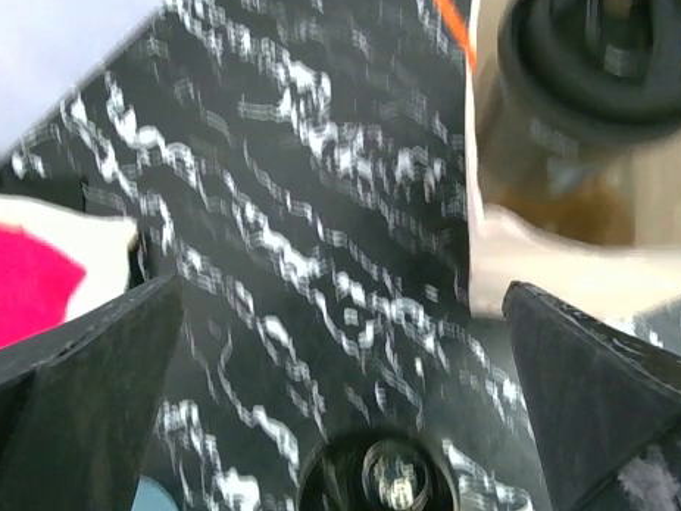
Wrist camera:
Could you tell me how far apart the spot at pixel (87, 329) and the spot at pixel (111, 5) really are?
1. 54.7 centimetres
2. 107.2 centimetres
1. 54.7 centimetres
If I'm looking through this camera, how far away is the spot at pixel (78, 71)?
1. 57.9 centimetres
2. 88.4 centimetres
3. 24.9 centimetres
4. 37.9 centimetres
1. 57.9 centimetres
Check which of the spot at pixel (87, 329) and the spot at pixel (303, 286) is farther from the camera.
1. the spot at pixel (87, 329)
2. the spot at pixel (303, 286)
2. the spot at pixel (303, 286)
Determine whether the spot at pixel (62, 471) or the spot at pixel (299, 152) is closer to the camera.
1. the spot at pixel (299, 152)
2. the spot at pixel (62, 471)
2. the spot at pixel (62, 471)
How far apart are the spot at pixel (299, 152) and the spot at pixel (262, 343) in real space, point to point?
1. 25.4 centimetres
2. 12.0 centimetres
3. 36.9 centimetres
4. 17.5 centimetres
4. 17.5 centimetres
Quick one: depth of the spot at pixel (262, 343)?
1. 102.4 centimetres
2. 49.1 centimetres
2. 49.1 centimetres
